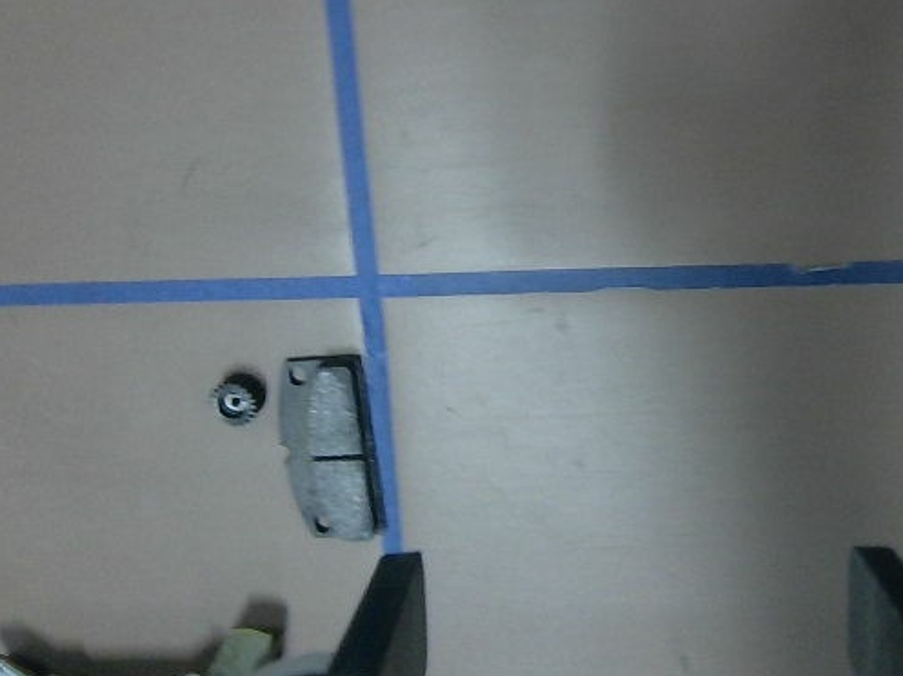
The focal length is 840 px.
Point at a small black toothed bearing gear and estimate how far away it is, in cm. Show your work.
Pixel: (238, 397)
Edge pixels: (221, 416), (258, 378)
Size in pixels = sqrt((258 - 221)^2 + (416 - 378)^2) = 53 px
True size: about 2.3 cm
Depth = focal length * true size / size in pixels = 840 * 2.3 / 53 = 36.5 cm
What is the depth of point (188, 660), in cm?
42.4
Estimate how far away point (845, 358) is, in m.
0.356
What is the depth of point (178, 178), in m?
0.348
